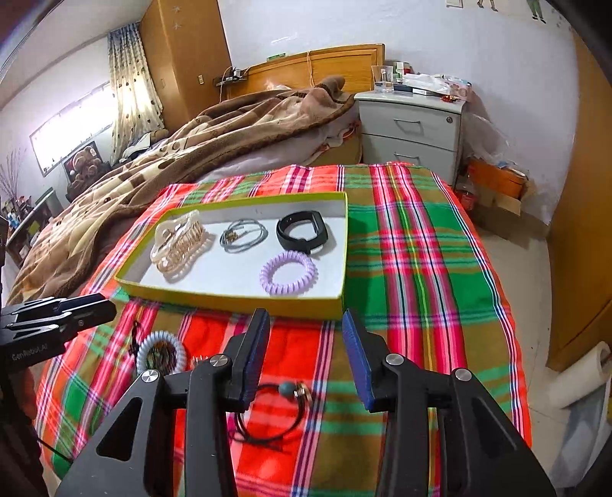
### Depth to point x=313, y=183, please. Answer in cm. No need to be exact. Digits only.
35

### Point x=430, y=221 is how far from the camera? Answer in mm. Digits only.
253

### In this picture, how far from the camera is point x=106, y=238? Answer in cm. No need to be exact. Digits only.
44

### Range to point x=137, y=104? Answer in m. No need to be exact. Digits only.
1.62

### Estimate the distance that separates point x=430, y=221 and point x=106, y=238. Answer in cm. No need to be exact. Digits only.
68

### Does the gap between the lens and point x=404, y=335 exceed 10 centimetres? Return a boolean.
true

